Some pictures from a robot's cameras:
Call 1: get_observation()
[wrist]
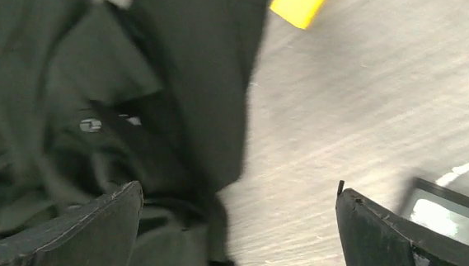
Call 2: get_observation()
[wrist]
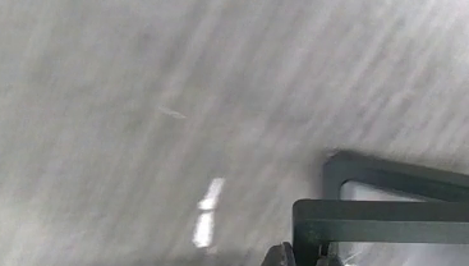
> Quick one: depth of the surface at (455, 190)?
163 mm
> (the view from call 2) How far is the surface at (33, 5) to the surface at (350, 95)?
96 mm
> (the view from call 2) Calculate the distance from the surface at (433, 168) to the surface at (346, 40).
50 mm
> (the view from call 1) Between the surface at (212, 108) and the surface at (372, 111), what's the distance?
125 mm
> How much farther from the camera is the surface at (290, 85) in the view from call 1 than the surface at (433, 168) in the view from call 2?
96 mm
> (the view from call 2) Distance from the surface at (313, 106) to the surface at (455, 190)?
51 mm
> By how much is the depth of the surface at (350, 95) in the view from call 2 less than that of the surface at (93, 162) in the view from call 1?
120 mm
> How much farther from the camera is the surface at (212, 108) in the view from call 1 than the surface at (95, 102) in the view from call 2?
117 mm
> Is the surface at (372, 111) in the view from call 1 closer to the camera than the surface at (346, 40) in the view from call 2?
nope
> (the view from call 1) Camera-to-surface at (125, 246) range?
133 mm
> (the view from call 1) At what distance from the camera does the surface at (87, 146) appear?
302 mm
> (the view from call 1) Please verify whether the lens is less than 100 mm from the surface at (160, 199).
nope
